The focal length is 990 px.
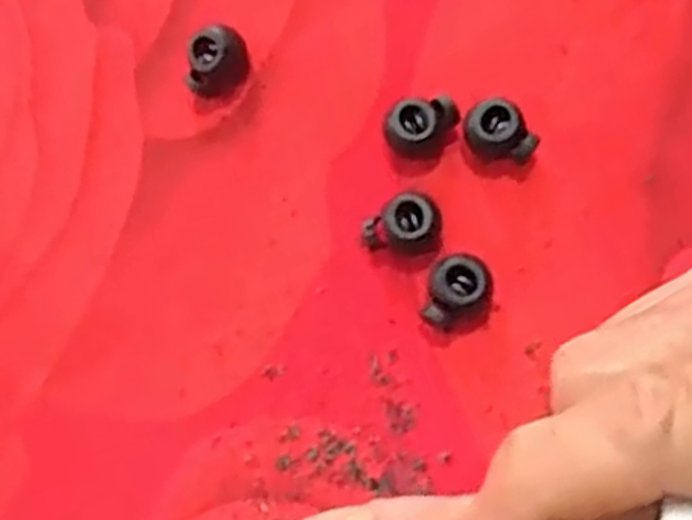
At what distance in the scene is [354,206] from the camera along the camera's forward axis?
256 millimetres

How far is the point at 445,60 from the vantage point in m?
0.261

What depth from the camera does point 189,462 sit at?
248 millimetres

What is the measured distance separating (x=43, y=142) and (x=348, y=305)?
0.095m

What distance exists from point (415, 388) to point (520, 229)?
4.8 cm

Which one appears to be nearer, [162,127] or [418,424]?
[418,424]

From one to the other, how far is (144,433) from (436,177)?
0.321 feet

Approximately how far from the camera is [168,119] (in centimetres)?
26.8

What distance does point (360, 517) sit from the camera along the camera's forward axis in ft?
0.654

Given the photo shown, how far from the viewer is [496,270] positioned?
246 mm

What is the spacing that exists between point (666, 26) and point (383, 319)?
109 millimetres

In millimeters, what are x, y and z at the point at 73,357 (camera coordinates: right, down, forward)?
(-69, 25, 256)

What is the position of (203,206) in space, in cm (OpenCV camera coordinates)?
(-3.8, -1.4, 26.2)

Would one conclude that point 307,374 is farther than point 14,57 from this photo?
No

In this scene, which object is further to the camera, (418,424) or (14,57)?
(14,57)

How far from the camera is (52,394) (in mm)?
254

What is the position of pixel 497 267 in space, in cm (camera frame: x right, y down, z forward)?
(3.8, 0.2, 24.6)

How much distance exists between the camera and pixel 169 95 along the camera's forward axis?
0.883 ft

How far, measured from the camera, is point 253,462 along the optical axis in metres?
0.247

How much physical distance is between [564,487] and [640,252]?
0.105m
